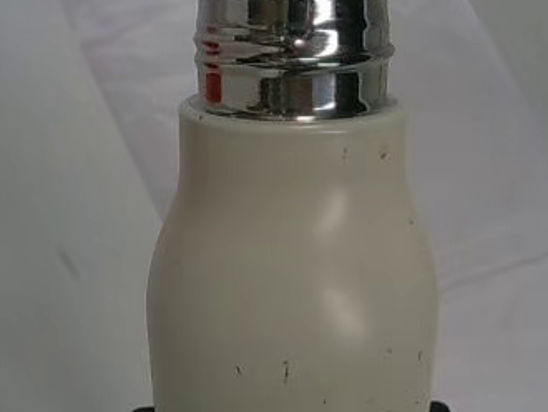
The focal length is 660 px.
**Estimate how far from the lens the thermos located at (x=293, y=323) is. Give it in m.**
approximately 0.120 meters

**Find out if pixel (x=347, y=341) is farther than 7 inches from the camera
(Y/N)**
N

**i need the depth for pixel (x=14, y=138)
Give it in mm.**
approximately 394 millimeters

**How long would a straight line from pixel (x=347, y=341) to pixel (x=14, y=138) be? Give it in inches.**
approximately 12.9 inches

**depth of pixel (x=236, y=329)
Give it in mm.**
approximately 123 millimeters

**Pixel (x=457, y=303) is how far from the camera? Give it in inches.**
approximately 21.4 inches

